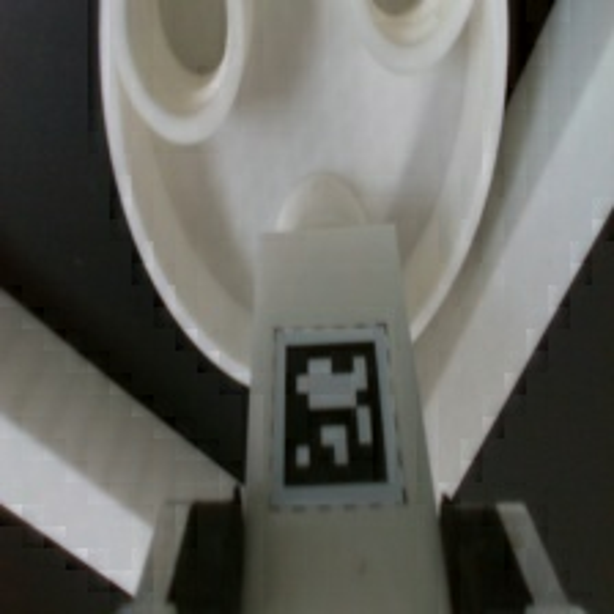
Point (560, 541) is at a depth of 7.6 in.
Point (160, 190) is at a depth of 5.4 in.
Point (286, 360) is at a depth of 3.4 in.
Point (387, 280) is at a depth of 3.6 in.
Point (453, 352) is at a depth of 5.1 in.
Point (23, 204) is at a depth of 5.8 in.
